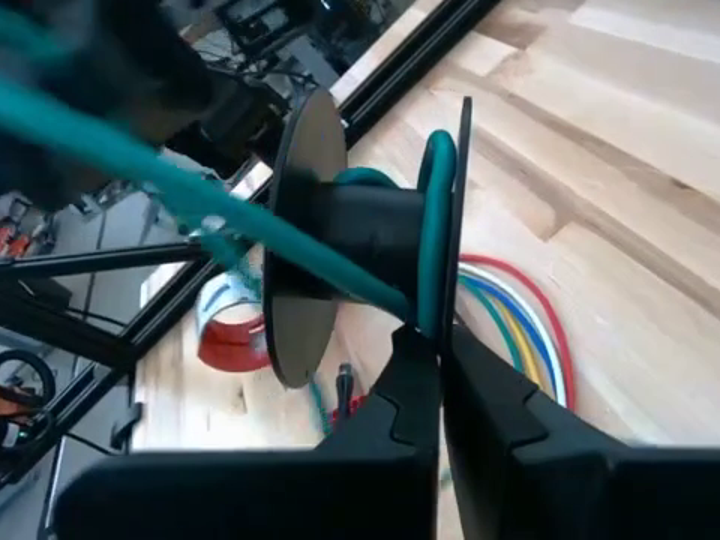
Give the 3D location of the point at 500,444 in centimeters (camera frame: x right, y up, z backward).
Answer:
(1.8, -2.3, -6.3)

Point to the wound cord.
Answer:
(435,209)

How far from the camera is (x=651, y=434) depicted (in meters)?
0.246

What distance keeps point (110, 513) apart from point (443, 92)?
56.8 cm

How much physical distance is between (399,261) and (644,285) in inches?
9.65

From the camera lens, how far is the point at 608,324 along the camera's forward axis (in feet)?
0.952

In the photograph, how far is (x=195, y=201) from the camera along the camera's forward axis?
94 millimetres

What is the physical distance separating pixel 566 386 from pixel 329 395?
20.5 centimetres

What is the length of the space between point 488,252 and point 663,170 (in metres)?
0.135

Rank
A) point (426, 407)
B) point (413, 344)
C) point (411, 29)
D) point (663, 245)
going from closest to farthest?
point (426, 407), point (413, 344), point (663, 245), point (411, 29)

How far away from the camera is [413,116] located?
0.561 metres

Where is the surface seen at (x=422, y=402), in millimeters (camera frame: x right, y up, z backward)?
(9, -19, -69)

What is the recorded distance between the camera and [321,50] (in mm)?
2505

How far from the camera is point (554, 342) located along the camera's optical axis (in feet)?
1.001

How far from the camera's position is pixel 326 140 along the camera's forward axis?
0.403 ft

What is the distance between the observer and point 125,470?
3.5 centimetres

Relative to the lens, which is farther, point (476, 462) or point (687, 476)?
point (476, 462)

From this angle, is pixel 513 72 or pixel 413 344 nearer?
pixel 413 344
